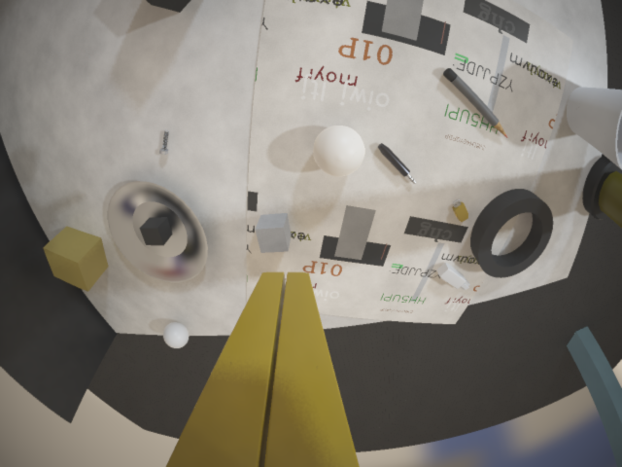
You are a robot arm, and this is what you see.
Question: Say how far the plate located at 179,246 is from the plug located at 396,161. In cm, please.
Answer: About 26.2 cm

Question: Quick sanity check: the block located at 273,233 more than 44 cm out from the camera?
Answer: No

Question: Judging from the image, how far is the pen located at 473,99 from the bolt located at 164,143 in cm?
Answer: About 29.6 cm

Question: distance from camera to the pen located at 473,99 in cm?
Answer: About 20.2 cm

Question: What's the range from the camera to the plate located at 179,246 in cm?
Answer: About 31.6 cm

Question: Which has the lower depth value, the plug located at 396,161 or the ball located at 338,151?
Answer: The ball

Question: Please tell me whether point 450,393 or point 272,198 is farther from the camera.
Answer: Point 450,393

